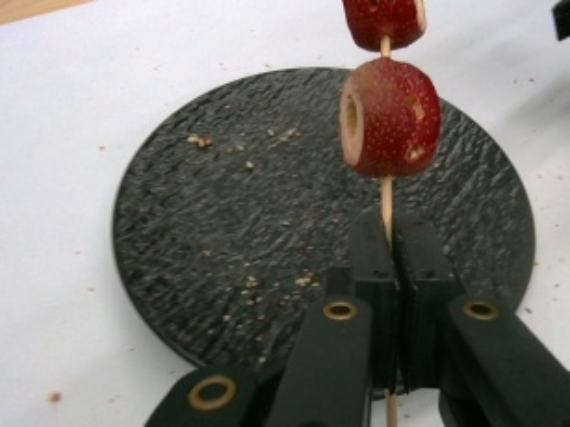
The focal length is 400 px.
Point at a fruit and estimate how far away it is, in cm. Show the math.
Location: (390, 106)
Edge pixels: (390, 60), (390, 175)
Size in pixels = 175 - 60 = 115 px
Actual size ≈ 2.5 cm
Depth = focal length × actual size / size in pixels = 400 × 2.5 / 115 = 8.7 cm
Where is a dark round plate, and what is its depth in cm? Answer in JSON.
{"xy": [236, 208], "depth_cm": 21.0}
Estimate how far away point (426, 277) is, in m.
0.077
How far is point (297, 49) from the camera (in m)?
0.322
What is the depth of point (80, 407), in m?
0.159
